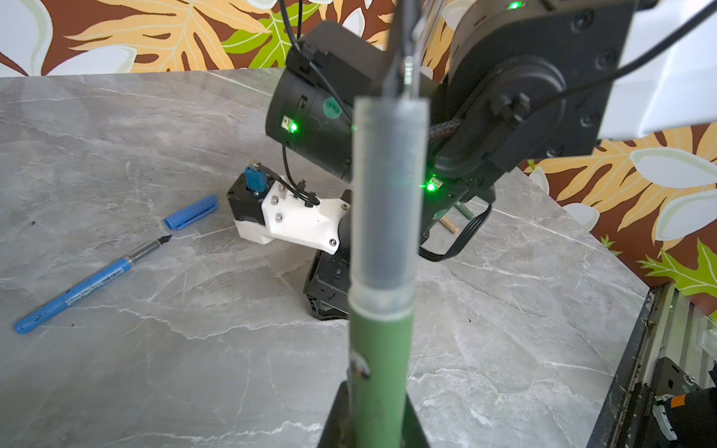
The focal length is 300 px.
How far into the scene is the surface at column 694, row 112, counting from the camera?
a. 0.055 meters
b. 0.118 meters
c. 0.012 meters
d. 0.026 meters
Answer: b
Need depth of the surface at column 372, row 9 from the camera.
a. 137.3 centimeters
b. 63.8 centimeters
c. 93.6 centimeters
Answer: b
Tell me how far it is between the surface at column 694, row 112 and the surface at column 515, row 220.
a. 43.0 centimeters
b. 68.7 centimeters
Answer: a
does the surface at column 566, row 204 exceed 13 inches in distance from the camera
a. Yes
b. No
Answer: a
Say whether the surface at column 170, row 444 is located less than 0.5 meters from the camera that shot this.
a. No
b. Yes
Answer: b
